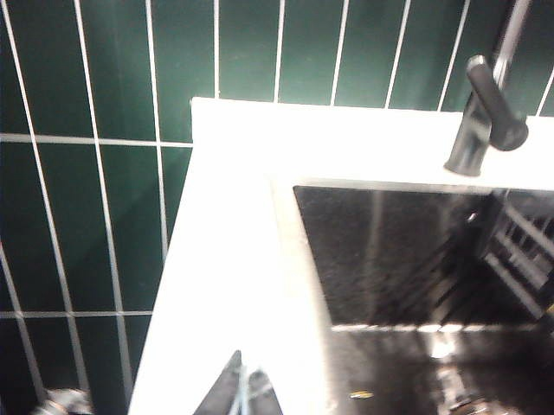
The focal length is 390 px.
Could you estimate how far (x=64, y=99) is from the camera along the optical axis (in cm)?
49.1

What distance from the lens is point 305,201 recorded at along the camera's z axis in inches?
16.98

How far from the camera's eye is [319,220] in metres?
0.444

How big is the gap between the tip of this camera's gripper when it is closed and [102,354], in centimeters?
72.2

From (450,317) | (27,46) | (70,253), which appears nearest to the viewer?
(27,46)

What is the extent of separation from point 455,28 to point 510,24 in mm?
82

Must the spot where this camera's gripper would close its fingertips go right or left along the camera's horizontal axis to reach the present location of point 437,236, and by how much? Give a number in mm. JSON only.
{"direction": "right", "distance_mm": 193}

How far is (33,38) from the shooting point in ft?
1.492

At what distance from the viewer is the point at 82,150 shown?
0.523 meters

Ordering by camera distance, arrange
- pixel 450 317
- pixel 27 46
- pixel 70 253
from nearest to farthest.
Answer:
pixel 27 46, pixel 450 317, pixel 70 253

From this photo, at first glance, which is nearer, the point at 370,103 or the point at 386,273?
the point at 386,273

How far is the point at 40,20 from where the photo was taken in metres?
0.447

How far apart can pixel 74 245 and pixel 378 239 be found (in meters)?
0.445

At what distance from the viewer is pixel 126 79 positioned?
0.487 metres

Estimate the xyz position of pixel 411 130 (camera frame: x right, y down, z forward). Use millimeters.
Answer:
(178, -110, 551)

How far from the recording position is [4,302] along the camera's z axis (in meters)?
0.627

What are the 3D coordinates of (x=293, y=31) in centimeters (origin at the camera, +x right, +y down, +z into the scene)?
(1.2, -21.6, 48.1)

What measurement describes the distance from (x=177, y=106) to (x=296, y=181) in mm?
200

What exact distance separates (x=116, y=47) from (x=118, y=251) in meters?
0.296

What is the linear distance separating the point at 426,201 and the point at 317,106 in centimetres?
19.2

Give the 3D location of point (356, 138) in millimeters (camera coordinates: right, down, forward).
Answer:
(100, -97, 545)

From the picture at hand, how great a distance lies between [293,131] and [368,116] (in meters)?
0.104

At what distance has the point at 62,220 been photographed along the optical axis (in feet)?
1.871

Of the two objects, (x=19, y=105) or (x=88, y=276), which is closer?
(x=19, y=105)

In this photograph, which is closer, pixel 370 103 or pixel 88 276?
pixel 370 103

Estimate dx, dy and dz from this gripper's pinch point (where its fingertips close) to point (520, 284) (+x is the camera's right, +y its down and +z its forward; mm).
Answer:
(258, 43, 322)

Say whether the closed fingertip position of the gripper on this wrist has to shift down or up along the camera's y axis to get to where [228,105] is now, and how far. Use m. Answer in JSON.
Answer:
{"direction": "up", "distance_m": 0.172}
